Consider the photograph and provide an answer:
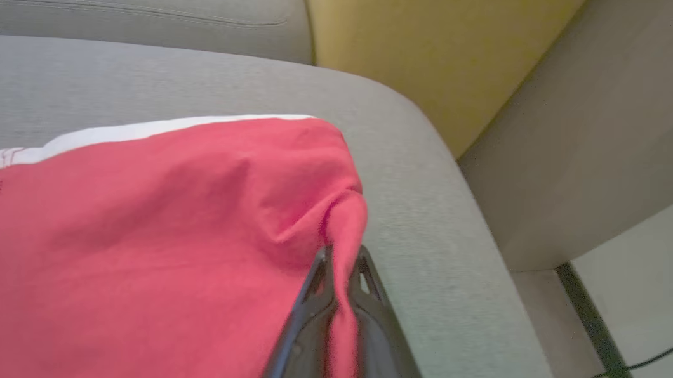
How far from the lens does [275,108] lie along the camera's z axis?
0.889ft

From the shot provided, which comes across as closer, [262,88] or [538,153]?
[262,88]

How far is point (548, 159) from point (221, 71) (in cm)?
45.7

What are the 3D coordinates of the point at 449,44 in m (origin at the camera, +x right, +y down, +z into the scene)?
(0.140, -0.179, 0.410)

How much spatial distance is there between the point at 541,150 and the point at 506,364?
40.1 cm

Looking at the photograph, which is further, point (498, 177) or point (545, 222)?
point (498, 177)

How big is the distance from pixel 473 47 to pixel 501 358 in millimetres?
379

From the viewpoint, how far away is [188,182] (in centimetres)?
16.1

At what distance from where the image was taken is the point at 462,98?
480 millimetres

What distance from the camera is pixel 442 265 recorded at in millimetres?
213

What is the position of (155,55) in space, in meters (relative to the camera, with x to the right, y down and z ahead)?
(-0.155, -0.114, 0.281)

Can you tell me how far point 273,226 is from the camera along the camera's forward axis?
0.15 meters

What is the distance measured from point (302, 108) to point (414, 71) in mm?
218

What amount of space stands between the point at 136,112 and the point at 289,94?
124mm

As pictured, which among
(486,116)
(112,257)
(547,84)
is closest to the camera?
(112,257)

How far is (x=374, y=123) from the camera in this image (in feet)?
1.00

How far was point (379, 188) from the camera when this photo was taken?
9.50 inches

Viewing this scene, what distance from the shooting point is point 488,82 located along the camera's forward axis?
0.47m

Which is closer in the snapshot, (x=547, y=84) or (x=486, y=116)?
(x=547, y=84)

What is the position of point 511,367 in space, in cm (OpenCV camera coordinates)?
(10.7, 10.8, 17.6)

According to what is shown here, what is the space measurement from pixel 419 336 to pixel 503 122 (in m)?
0.47

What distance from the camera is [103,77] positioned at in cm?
24.2

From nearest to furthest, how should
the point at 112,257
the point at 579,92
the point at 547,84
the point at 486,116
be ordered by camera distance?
the point at 112,257 → the point at 579,92 → the point at 547,84 → the point at 486,116
